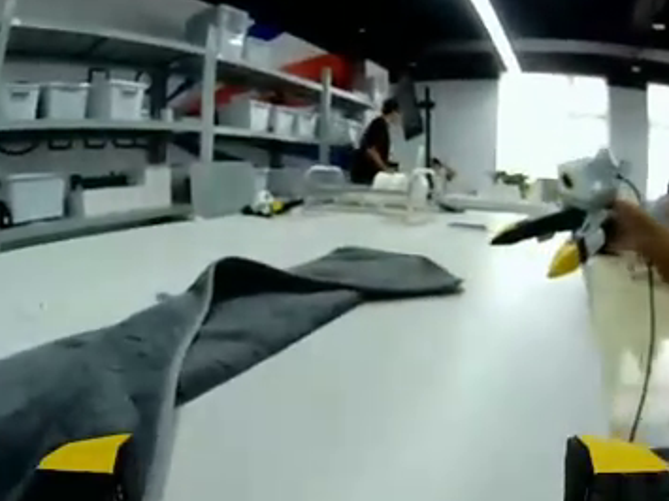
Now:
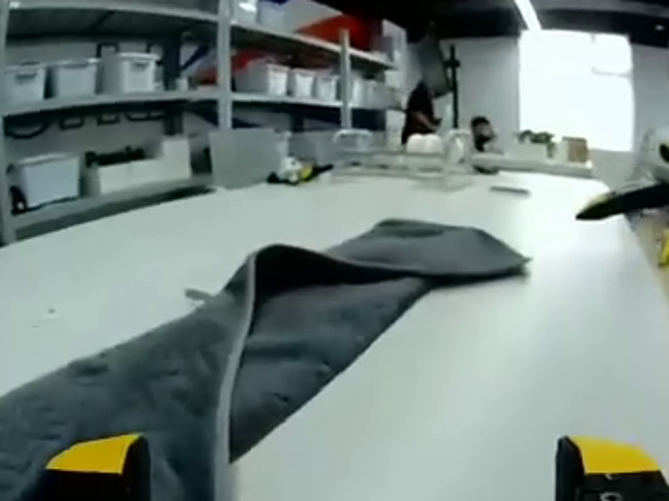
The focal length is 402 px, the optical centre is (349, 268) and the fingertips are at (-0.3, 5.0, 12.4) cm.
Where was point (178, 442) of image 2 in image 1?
[135, 387]
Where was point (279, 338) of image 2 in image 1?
[229, 326]
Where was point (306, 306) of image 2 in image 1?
[255, 306]
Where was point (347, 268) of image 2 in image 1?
[293, 278]
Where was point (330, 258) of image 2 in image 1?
[279, 270]
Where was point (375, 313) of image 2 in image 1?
[309, 313]
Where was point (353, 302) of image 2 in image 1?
[294, 305]
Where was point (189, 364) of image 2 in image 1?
[151, 335]
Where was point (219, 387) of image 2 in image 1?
[173, 354]
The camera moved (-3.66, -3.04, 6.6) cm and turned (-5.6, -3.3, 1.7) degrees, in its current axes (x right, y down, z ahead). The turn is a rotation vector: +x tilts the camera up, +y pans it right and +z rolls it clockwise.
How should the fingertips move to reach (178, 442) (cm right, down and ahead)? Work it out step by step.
In image 1: (135, 387)
Lens distortion: significant, but it mostly cancels in the depth
Without the rotation = (135, 387) rotated by (5.6, 3.3, -1.7) degrees = (171, 348)
Disparity in y = 348 − 442 = -94 px
Pixels from centre = 348 − 268 = 80 px
Depth = (focal length × move down − pixels from centre × move ahead) ÷ disparity = (402 × (-3.04) − 80 × 6.6) ÷ (-94) = (-1222.08 − 528) ÷ (-94) = -1750.08 ÷ (-94) = 18.6 cm
Right of the camera ≈ -9.2 cm
Down from the camera ≈ 9.4 cm
Offset = (right, down, depth) − fingertips = (-9.2, 9.4, 18.6) − (-0.3, 5.0, 12.4) = (-8.9, 4.4, 6.2) cm
Between the fingers? no
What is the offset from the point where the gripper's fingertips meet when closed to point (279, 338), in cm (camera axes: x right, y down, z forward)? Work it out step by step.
In image 1: (229, 326)
Lens distortion: small
Without the rotation = (229, 326) rotated by (5.6, 3.3, -1.7) degrees = (256, 289)
Disparity in y = 289 − 338 = -49 px
Pixels from centre = 289 − 268 = 21 px
Depth = (focal length × move down − pixels from centre × move ahead) ÷ disparity = (402 × (-3.04) − 21 × 6.6) ÷ (-49) = (-1222.08 − 138.6) ÷ (-49) = -1360.68 ÷ (-49) = 27.8 cm
Right of the camera ≈ -4.9 cm
Down from the camera ≈ 5.0 cm
Offset = (right, down, depth) − fingertips = (-4.9, 5.0, 27.8) − (-0.3, 5.0, 12.4) = (-4.6, 0.0, 15.4) cm
Between the fingers? no
